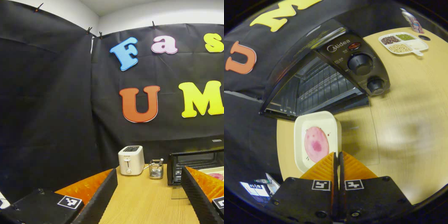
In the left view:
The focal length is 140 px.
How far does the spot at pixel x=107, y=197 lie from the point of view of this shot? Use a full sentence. The depth of the spot at pixel x=107, y=197 is 105 millimeters.
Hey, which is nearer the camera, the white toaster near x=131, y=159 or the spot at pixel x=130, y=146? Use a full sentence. Checking the white toaster near x=131, y=159 against the spot at pixel x=130, y=146, the one with less depth is the white toaster near x=131, y=159.
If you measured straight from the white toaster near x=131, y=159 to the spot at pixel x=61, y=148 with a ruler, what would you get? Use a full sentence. In the real scene, the white toaster near x=131, y=159 and the spot at pixel x=61, y=148 are separated by 496 millimeters, point to point.
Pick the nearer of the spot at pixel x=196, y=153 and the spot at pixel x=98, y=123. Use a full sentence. Between the spot at pixel x=196, y=153 and the spot at pixel x=98, y=123, the one that comes first in depth is the spot at pixel x=196, y=153.
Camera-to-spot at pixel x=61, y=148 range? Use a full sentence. Looking through the camera, the spot at pixel x=61, y=148 is about 863 millimeters away.
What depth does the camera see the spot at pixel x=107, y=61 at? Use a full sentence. Looking through the camera, the spot at pixel x=107, y=61 is about 1145 millimeters away.
